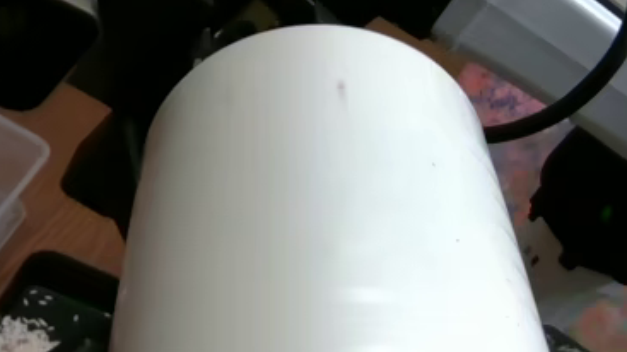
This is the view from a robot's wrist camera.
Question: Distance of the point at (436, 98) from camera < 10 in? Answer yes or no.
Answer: Yes

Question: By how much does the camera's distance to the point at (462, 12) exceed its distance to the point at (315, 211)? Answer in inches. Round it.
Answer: Roughly 6 in

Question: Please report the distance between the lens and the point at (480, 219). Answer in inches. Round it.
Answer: Roughly 3 in

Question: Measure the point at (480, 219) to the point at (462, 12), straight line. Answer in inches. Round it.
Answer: Roughly 7 in

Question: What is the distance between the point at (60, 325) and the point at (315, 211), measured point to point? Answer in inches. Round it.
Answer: Roughly 21 in

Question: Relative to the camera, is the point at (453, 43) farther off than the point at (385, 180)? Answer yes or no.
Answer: Yes

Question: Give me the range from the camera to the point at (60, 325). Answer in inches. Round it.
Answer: Roughly 21 in

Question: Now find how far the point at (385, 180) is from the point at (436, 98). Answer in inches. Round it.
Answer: Roughly 1 in

